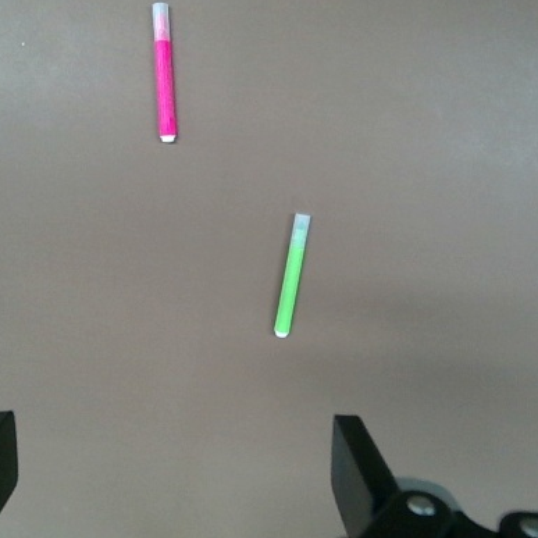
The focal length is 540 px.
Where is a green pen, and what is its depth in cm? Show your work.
Pixel: (300, 223)
Endpoints: (280, 337), (303, 214)
Span in pixels = √((303 − 280)² + (337 − 214)²) = 125 px
True span ≈ 13.3 cm
Depth = focal length × true span / span in pixels = 540 × 13.3 / 125 = 57.5 cm
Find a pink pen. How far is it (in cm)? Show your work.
Pixel: (167, 129)
Endpoints: (161, 3), (168, 141)
Span in pixels = √((168 − 161)² + (141 − 3)²) = 138 px
True span ≈ 13.4 cm
Depth = focal length × true span / span in pixels = 540 × 13.4 / 138 = 52.4 cm
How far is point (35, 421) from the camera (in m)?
0.600
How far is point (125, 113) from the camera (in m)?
0.545
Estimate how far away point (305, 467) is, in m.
0.606
